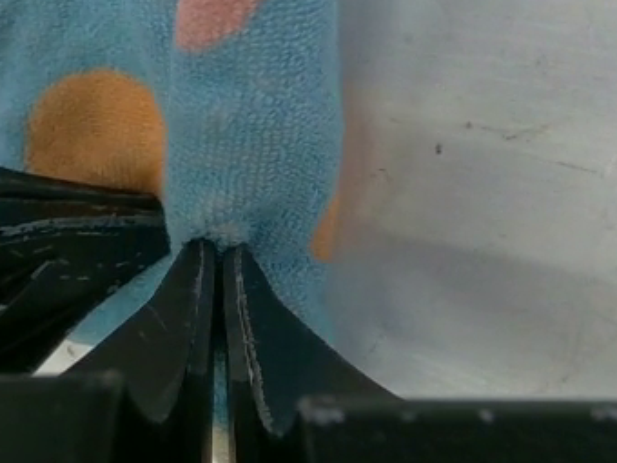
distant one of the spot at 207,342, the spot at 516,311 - The spot at 516,311.
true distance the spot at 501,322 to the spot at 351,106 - 5.8 cm.
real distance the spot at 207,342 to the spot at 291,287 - 5.4 cm.
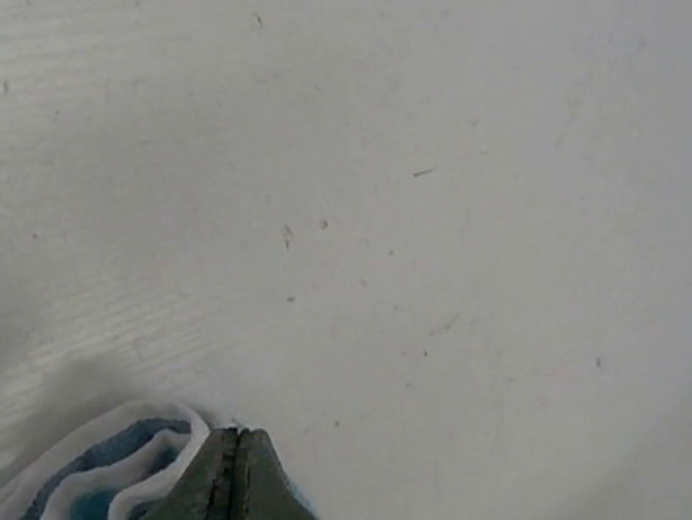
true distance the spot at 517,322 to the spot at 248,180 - 14.1 cm.
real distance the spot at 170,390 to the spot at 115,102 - 8.3 cm.
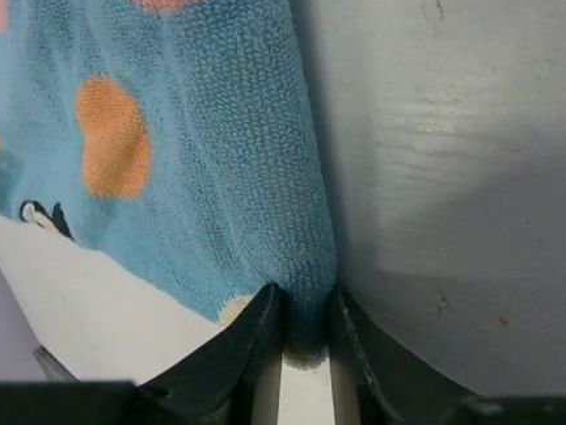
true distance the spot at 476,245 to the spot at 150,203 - 10.4 cm.
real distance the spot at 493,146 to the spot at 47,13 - 14.1 cm.
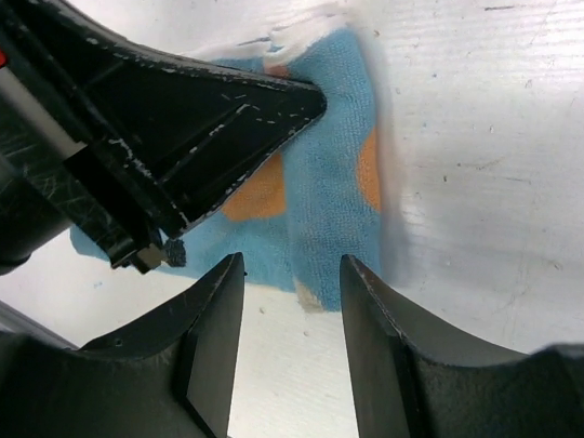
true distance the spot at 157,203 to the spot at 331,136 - 7.6 cm.
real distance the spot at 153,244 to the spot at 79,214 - 2.6 cm.
